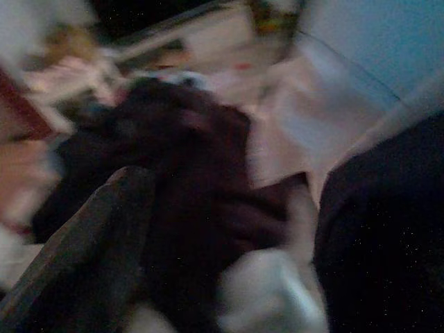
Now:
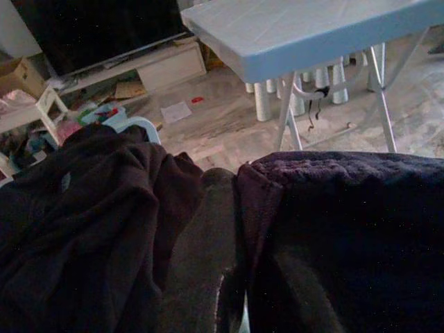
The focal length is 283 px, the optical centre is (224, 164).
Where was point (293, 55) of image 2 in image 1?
out of view
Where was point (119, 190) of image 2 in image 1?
[177, 129]
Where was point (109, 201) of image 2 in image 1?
[168, 140]
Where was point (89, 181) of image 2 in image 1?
[148, 123]
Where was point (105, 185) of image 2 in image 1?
[163, 126]
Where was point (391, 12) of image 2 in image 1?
out of view
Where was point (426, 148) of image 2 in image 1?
out of view
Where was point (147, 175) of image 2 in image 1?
[202, 119]
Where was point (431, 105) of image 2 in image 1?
out of view
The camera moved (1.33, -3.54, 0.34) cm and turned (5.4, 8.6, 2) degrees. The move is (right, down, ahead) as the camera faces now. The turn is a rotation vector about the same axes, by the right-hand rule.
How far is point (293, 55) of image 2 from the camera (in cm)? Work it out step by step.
Same point in image 1: out of view, so can't triangulate
Depth by eye ≈ 41.8 cm
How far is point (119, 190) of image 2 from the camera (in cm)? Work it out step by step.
Same point in image 1: (177, 129)
Lens distortion: small
Corrected for the turn = (177, 129) rotated by (-5.4, -8.6, -2) degrees = (132, 158)
Shift in y = 158 − 190 = -32 px
Pixels from centre = 158 − 164 = -6 px
Depth = (focal length × move down − pixels from centre × move ahead) / shift = (283 × (-3.54) − (-6) × 0.34) / (-32) = (-1001.82 − (-2.04)) / (-32) = -999.78 / (-32) = 31.2 cm
